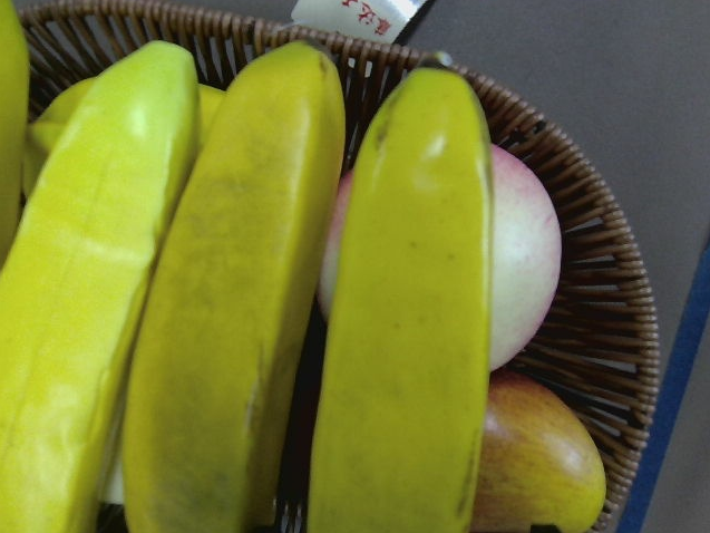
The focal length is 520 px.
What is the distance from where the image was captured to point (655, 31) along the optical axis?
210mm

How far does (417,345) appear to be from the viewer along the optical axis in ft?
0.348

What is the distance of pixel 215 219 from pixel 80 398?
0.053 m

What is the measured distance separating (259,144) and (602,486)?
6.09 inches

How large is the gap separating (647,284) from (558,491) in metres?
0.075

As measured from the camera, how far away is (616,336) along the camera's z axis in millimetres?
185

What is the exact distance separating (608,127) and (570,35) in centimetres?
4.1

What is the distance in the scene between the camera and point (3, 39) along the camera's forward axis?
151 millimetres

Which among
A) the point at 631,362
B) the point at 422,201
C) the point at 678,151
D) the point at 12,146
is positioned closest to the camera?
the point at 422,201

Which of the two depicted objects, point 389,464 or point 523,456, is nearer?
point 389,464

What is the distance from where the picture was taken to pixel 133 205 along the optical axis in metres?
0.124

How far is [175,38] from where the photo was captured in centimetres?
18.8

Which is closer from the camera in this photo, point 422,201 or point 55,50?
point 422,201

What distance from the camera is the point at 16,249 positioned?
12.2 cm

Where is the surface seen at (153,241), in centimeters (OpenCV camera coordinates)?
(-4.9, -0.6, 12.5)

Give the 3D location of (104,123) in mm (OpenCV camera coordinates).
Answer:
(-61, -35, 126)

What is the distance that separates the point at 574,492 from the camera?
0.163 meters

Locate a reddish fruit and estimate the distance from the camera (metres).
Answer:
(538,466), 0.162 metres
